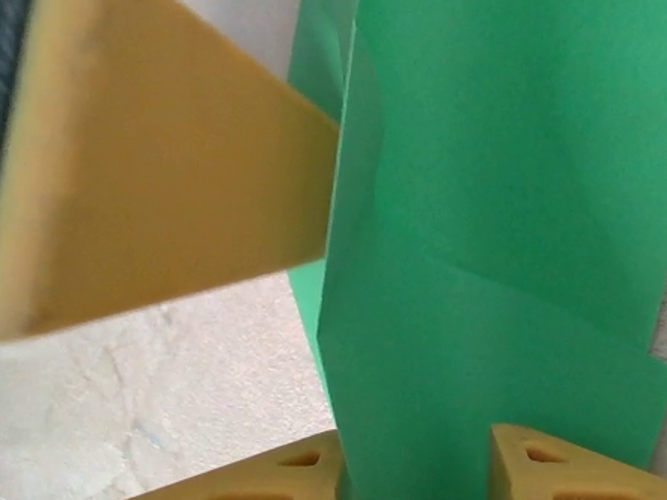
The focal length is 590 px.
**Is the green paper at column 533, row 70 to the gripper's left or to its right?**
Relative to my fingers, the green paper at column 533, row 70 is on my right.

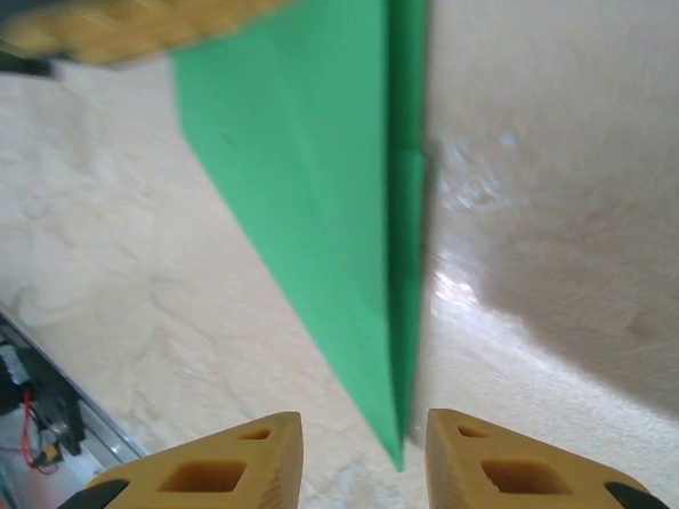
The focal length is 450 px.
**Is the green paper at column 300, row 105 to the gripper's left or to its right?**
Relative to my fingers, the green paper at column 300, row 105 is on my left.

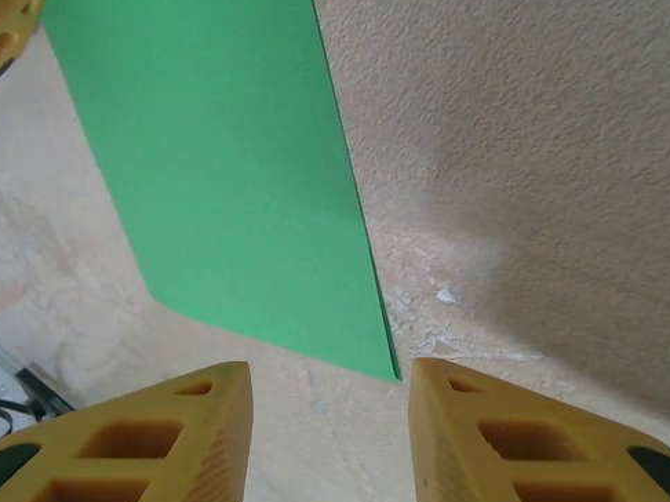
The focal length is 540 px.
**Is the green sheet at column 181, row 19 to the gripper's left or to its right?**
Relative to my fingers, the green sheet at column 181, row 19 is on my left.

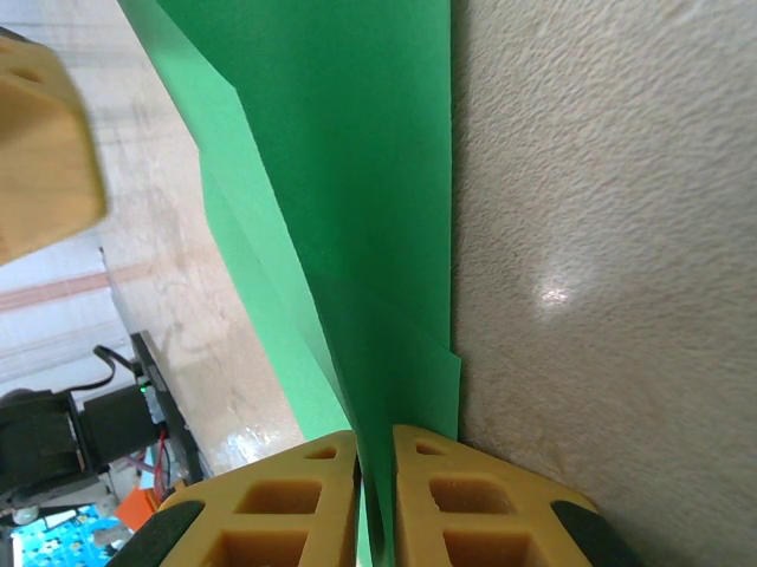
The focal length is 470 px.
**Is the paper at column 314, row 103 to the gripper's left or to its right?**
Relative to my fingers, the paper at column 314, row 103 is on my left.

